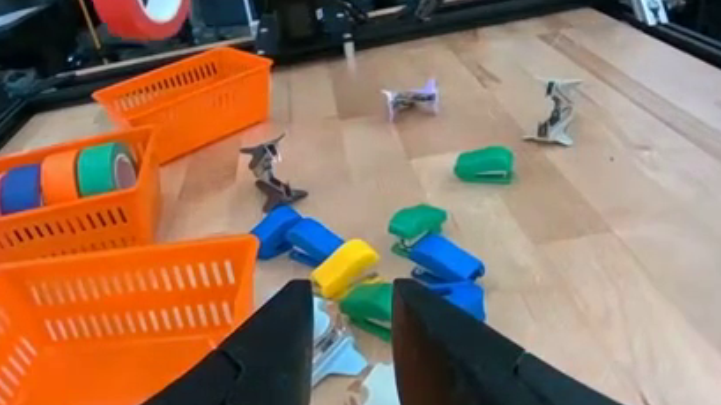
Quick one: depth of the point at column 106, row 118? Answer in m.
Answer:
about 0.651 m
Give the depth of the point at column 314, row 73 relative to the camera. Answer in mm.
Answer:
about 683 mm
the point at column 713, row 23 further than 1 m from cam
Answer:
no
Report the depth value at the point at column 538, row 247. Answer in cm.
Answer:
about 35.2 cm
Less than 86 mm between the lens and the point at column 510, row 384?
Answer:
yes
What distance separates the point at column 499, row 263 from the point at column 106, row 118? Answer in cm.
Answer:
about 51.0 cm
